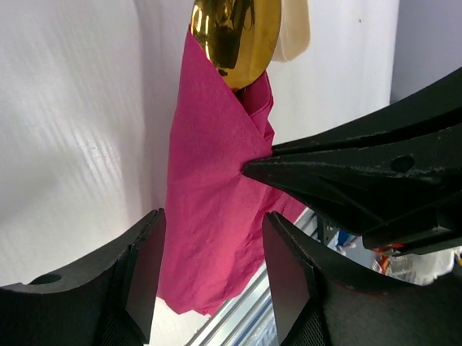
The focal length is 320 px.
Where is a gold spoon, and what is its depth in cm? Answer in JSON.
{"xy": [237, 15], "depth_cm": 13.3}
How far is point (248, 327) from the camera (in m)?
0.35
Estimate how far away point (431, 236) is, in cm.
15.5
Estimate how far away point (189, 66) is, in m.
0.15
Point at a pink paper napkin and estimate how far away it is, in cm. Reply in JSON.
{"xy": [216, 207], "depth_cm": 19.2}
